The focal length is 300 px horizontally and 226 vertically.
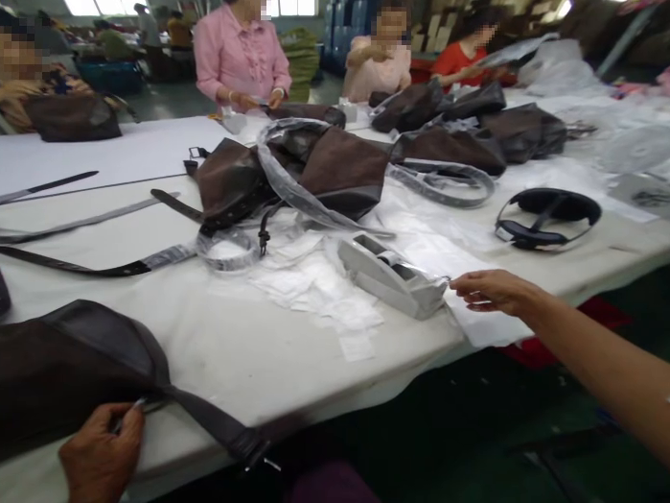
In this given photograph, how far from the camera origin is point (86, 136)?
1118mm

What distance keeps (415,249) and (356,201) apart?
0.624 ft

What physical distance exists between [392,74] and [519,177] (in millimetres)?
1324

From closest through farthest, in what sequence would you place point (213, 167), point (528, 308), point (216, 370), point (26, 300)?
point (528, 308), point (216, 370), point (26, 300), point (213, 167)

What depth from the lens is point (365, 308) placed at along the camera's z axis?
529 millimetres

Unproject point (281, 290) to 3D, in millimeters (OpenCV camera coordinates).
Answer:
(-102, 98, 556)

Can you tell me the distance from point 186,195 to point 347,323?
0.688m

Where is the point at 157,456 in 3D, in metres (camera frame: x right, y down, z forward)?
(-0.213, 0.325, 0.335)

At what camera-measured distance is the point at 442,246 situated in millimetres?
695

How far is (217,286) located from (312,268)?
19.4 centimetres

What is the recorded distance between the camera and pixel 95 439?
292mm

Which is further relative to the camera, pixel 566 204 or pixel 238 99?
pixel 238 99

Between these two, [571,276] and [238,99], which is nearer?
[571,276]

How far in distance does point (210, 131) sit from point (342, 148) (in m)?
0.954

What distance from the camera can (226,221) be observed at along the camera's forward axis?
2.207 feet

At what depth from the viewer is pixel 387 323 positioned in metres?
0.519

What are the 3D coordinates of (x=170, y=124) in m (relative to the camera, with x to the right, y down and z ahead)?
(-0.796, -0.814, 1.400)

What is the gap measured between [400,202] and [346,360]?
58.0cm

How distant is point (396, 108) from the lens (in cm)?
131.5

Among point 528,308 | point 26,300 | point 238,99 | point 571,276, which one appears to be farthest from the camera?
point 238,99

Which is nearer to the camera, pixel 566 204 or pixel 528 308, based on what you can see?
pixel 528 308

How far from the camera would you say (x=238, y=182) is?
63.9 centimetres

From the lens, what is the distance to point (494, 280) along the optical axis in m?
0.421
